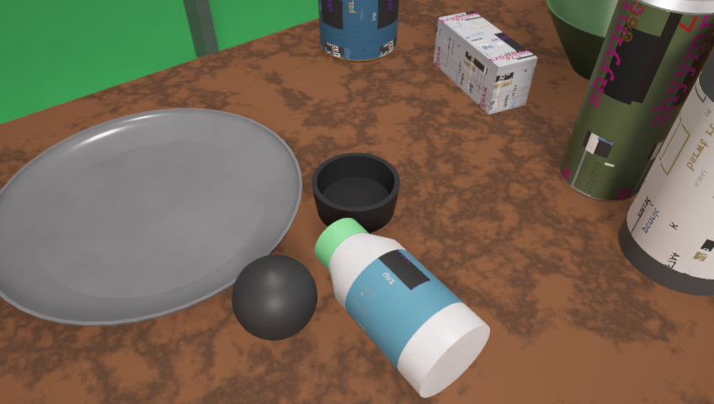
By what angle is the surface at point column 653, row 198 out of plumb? 0°
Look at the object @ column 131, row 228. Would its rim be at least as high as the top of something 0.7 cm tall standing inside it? yes
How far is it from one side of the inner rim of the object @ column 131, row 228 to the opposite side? 18.9 cm
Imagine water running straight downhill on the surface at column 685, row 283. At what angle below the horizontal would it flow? 90°
